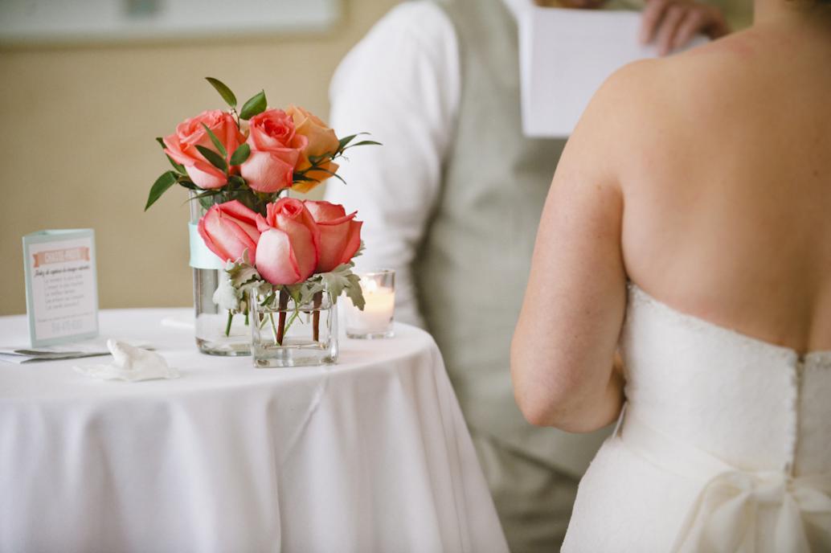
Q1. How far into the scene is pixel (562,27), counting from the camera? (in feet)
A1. ~6.7 feet

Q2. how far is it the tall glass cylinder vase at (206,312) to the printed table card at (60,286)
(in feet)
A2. ~0.6 feet

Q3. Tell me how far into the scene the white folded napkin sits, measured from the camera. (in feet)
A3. ~3.9 feet

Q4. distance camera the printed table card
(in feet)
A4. ~4.5 feet

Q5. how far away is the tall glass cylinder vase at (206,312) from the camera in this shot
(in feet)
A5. ~4.3 feet

